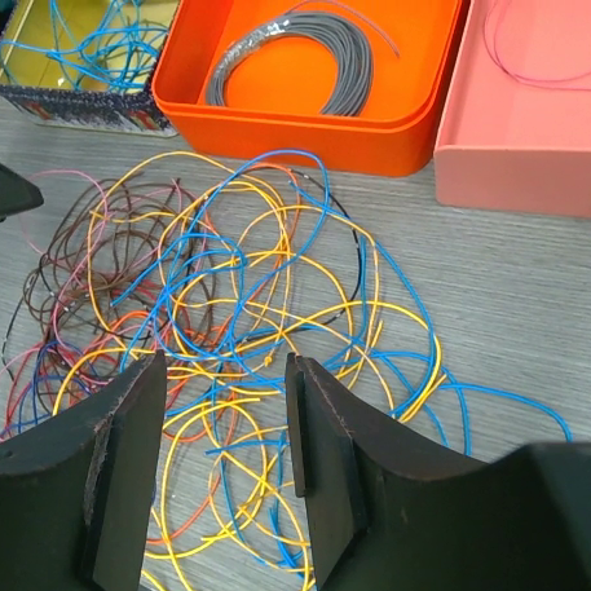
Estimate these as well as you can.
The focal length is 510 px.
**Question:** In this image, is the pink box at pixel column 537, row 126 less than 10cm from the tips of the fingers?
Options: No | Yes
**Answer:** No

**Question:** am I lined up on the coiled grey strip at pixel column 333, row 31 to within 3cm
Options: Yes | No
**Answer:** No

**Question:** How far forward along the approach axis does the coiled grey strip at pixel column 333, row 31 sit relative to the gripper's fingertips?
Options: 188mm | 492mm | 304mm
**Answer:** 304mm

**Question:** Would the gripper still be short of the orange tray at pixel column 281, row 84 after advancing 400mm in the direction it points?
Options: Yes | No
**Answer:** No

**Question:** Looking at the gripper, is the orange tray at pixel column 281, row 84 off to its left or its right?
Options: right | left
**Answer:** right

